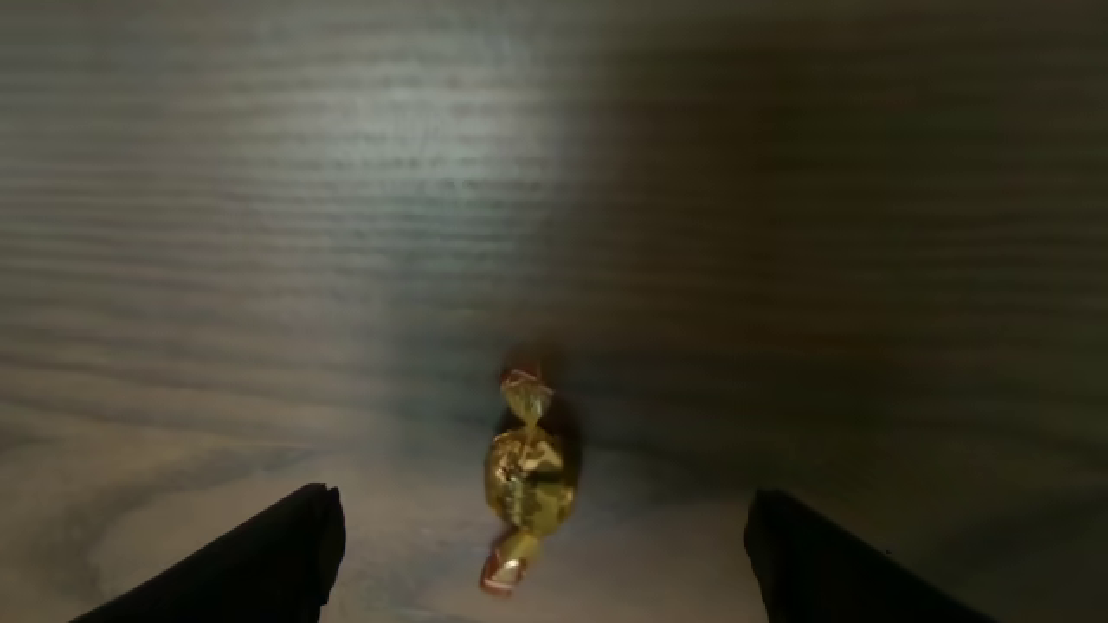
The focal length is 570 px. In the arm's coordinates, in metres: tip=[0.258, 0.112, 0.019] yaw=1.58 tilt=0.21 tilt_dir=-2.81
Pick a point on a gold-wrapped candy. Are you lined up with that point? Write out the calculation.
Gold-wrapped candy: at (528, 483)
Spot straight below the gripper: (564, 404)
Offset right in the picture ~ -0.006 m
Offset up in the picture ~ -0.014 m
Picture right, in the arm's axes = (cos(yaw), sin(yaw)) = (cos(1.58), sin(1.58)) = (-0.009, 1.000)
Picture up, in the arm's axes = (-sin(yaw), cos(yaw)) = (-1.000, -0.009)
Move = offset right * picture right + offset up * picture up = -0.006 * (-0.009, 1.000) + (-0.014) * (-1.000, -0.009) = (0.014, -0.006) m
Target = tip + move = (0.258, 0.112) + (0.014, -0.006) = (0.272, 0.106) m
Distance to move = sqrt(0.014**2 + (-0.006)**2) = 0.015 m
Lined up (within 0.02 m)? 0.015 < 0.02, so yes
